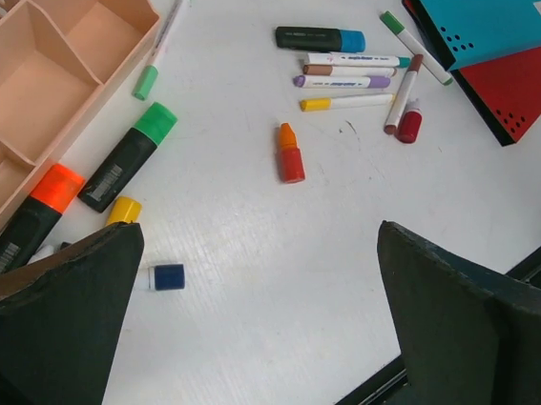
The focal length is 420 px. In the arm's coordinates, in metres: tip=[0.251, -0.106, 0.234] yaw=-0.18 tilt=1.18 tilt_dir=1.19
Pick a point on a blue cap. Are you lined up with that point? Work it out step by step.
Blue cap: pixel (169, 273)
Going straight down, the gripper lands at: (143, 264)
Error right in the picture ≈ 0.017 m
Error up in the picture ≈ -0.008 m
Picture right, in the arm's axes = (cos(yaw), sin(yaw)) = (cos(-0.18), sin(-0.18)) = (0.984, -0.179)
Picture up, in the arm's axes = (-sin(yaw), cos(yaw)) = (0.179, 0.984)
Move = error right * picture right + error up * picture up = 0.017 * (0.984, -0.179) + (-0.008) * (0.179, 0.984) = (0.015, -0.011) m
Target = tip + move = (0.251, -0.106) + (0.015, -0.011) = (0.266, -0.117) m
Distance to move = sqrt(0.015^2 + (-0.011)^2) = 0.019 m
Lined up (within 0.02 m)? 0.019 < 0.02, so yes
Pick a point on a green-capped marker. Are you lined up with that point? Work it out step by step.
Green-capped marker: pixel (140, 142)
Going straight down, the gripper lands at: (143, 264)
Error right in the picture ≈ -0.013 m
Error up in the picture ≈ 0.098 m
Picture right, in the arm's axes = (cos(yaw), sin(yaw)) = (cos(-0.18), sin(-0.18)) = (0.984, -0.179)
Picture up, in the arm's axes = (-sin(yaw), cos(yaw)) = (0.179, 0.984)
Move = error right * picture right + error up * picture up = -0.013 * (0.984, -0.179) + 0.098 * (0.179, 0.984) = (0.005, 0.099) m
Target = tip + move = (0.251, -0.106) + (0.005, 0.099) = (0.256, -0.007) m
Distance to move = sqrt(0.005^2 + 0.099^2) = 0.099 m
Lined up (within 0.02 m)? 0.099 >= 0.02, so no
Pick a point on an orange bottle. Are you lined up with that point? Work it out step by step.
Orange bottle: pixel (292, 171)
Going straight down, the gripper lands at: (143, 264)
Error right in the picture ≈ 0.128 m
Error up in the picture ≈ 0.089 m
Picture right, in the arm's axes = (cos(yaw), sin(yaw)) = (cos(-0.18), sin(-0.18)) = (0.984, -0.179)
Picture up, in the arm's axes = (-sin(yaw), cos(yaw)) = (0.179, 0.984)
Move = error right * picture right + error up * picture up = 0.128 * (0.984, -0.179) + 0.089 * (0.179, 0.984) = (0.142, 0.065) m
Target = tip + move = (0.251, -0.106) + (0.142, 0.065) = (0.393, -0.041) m
Distance to move = sqrt(0.142^2 + 0.065^2) = 0.156 m
Lined up (within 0.02 m)? 0.156 >= 0.02, so no
